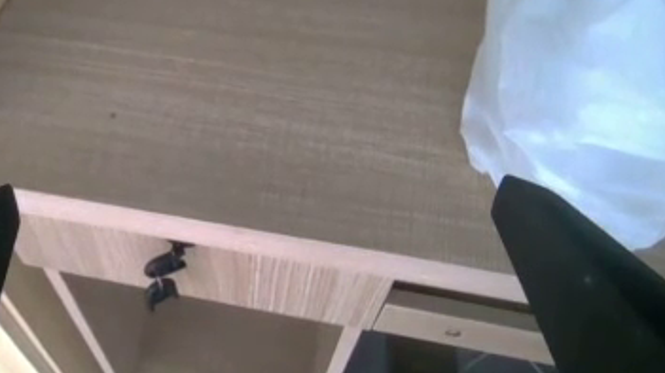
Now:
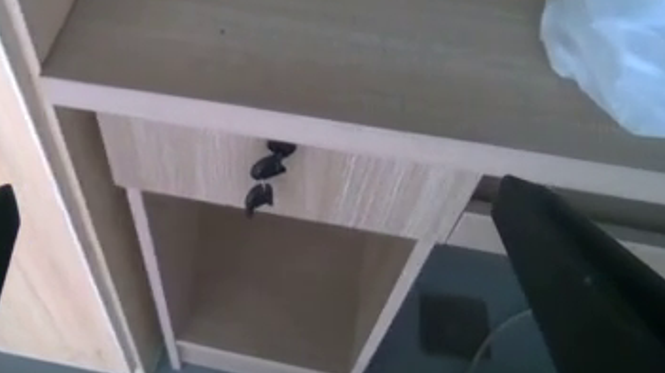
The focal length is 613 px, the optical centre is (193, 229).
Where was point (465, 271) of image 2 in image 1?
hidden
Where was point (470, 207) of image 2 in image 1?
[391, 299]
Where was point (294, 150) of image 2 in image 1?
[194, 247]
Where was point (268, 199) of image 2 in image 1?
[171, 292]
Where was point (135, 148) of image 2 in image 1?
[35, 234]
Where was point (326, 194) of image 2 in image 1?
[238, 283]
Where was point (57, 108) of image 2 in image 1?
out of view
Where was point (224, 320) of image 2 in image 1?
[178, 369]
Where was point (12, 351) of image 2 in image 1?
out of view
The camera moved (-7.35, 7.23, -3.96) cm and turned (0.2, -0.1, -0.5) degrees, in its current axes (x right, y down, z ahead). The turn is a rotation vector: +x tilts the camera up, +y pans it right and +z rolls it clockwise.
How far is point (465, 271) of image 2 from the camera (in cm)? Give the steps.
In image 1: hidden, so can't triangulate
Depth ≈ 113.6 cm
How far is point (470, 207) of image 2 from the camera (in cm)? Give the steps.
In image 1: (391, 299)
Lens distortion: small
Without the rotation = (391, 299) rotated by (-0.2, 0.1, 0.5) degrees = (392, 303)
Shift in y = 303 − 207 = 96 px
Pixels from centre = 303 − 229 = 74 px
Depth = (focal length × move down − pixels from centre × move ahead) ÷ shift = (613 × 7.23 − 74 × (-3.96)) ÷ 96 = (4431.99 − (-293.04)) ÷ 96 = 4725.03 ÷ 96 = 49.2 cm
